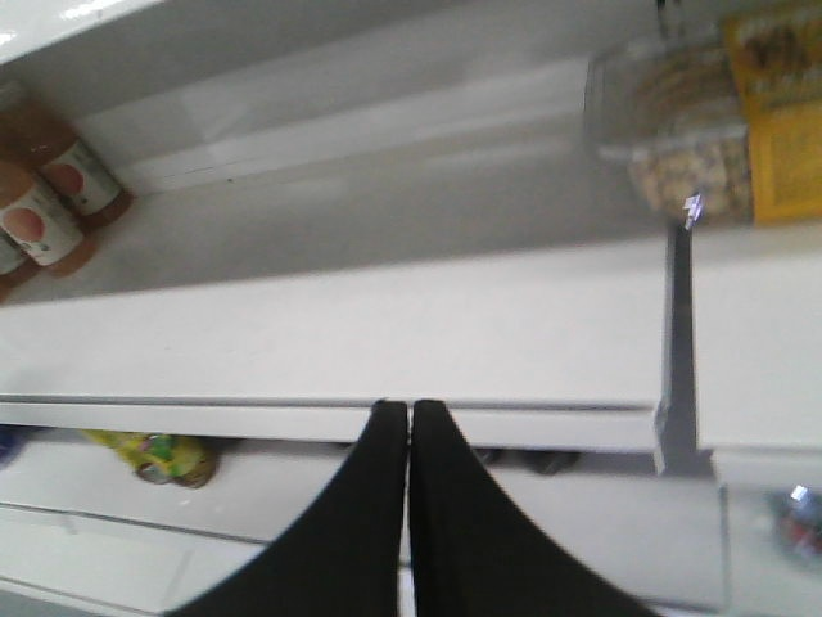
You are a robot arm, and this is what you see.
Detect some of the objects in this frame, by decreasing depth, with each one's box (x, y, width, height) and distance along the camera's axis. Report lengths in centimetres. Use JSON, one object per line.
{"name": "yellow food package", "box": [82, 429, 132, 53], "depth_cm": 84.8}
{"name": "clear plastic food container", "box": [586, 28, 167, 194], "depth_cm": 38.7}
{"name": "yellow food package", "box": [723, 0, 99, 222], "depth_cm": 37.3}

